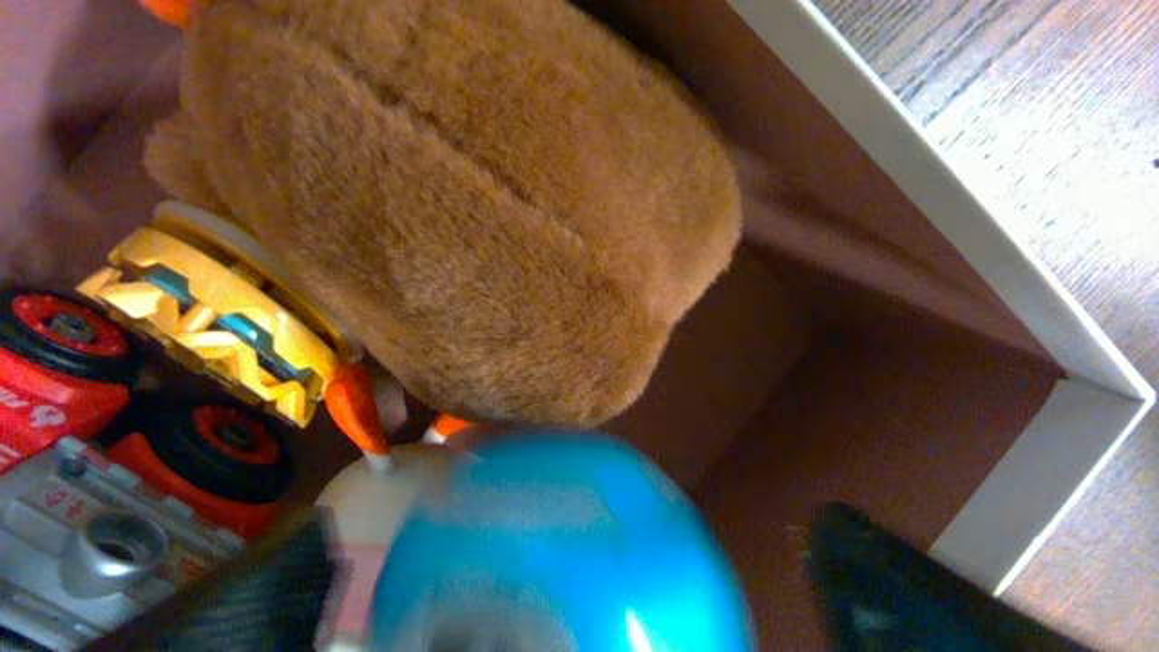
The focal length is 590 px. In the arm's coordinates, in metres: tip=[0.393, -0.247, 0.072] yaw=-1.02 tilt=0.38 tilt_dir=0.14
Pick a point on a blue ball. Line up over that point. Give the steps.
Blue ball: pixel (542, 526)
Going straight down, the gripper lands at: (575, 535)
Error right in the picture: about -0.006 m
Error up in the picture: about 0.009 m
Picture right, in the arm's axes = (cos(yaw), sin(yaw)) = (cos(-1.02), sin(-1.02)) = (0.523, -0.852)
Picture up, in the arm's axes = (-sin(yaw), cos(yaw)) = (0.852, 0.523)
Move = error right * picture right + error up * picture up = -0.006 * (0.523, -0.852) + 0.009 * (0.852, 0.523) = (0.005, 0.010) m
Goal = tip + move = (0.393, -0.247) + (0.005, 0.010) = (0.398, -0.237) m
Length of the move = sqrt(0.005^2 + 0.010^2) = 0.011 m
Already lined up (within 0.02 m)? 0.011 < 0.02, so yes
